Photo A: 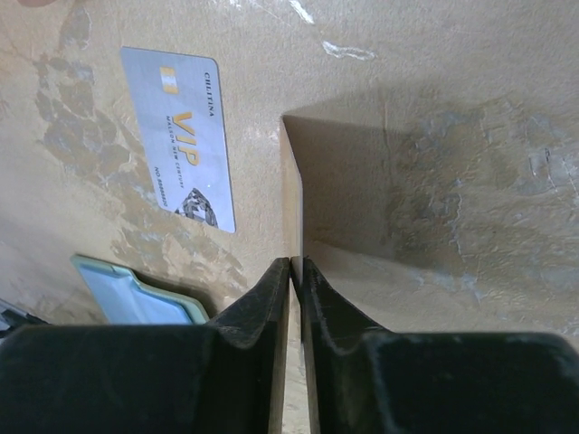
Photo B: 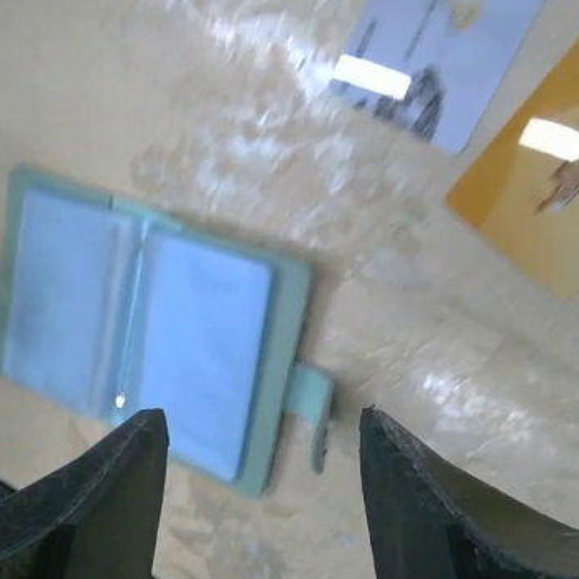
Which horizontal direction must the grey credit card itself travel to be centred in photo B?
left

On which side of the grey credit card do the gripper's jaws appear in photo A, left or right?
right

